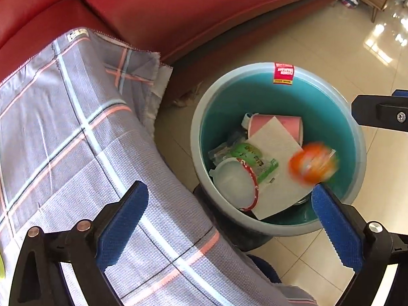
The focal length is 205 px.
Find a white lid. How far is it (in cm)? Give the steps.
Pixel: (236, 183)
Edges: (220, 162), (255, 204)
Apparent size = √((255 − 220)² + (204 − 162)²) = 55 px
Real size ≈ 7.0 cm
Depth = focal length × real size / apparent size = 205 × 7.0 / 55 = 26.1 cm
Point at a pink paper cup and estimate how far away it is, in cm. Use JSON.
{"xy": [287, 124], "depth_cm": 32.1}
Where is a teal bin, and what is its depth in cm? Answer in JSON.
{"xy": [350, 124], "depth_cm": 25.8}
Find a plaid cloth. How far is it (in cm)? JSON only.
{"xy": [69, 128], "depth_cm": 16.2}
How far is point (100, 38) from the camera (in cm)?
29.1
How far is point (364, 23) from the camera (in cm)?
119.2
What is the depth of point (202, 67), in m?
0.576
